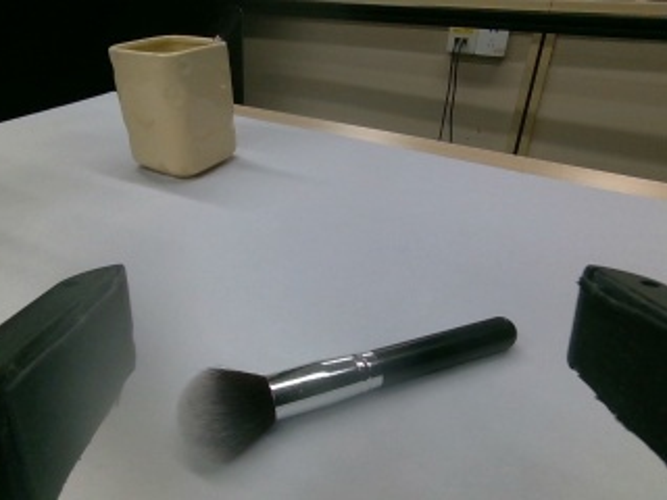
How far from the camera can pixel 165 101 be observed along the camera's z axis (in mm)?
362

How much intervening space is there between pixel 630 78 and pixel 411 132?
0.631m

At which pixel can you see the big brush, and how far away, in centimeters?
(349, 378), 19.9 centimeters

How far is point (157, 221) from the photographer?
13.47 inches

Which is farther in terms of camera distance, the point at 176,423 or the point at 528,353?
the point at 528,353

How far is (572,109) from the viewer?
4.517ft

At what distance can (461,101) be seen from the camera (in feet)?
4.844

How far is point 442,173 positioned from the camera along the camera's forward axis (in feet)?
1.388

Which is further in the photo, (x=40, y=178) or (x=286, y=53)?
(x=286, y=53)

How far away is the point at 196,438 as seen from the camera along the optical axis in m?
0.178

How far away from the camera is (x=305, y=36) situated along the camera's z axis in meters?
1.594

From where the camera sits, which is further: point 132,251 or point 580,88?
point 580,88

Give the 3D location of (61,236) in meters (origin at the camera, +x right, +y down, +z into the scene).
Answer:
(-0.201, -0.010, 0.323)

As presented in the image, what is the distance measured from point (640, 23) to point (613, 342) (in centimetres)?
109.5

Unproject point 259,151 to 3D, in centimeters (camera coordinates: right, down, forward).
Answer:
(-7.7, -10.2, 46.6)

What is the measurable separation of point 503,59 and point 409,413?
1.417 metres

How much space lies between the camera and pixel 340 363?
0.203 meters

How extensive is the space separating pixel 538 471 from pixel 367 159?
12.81 inches
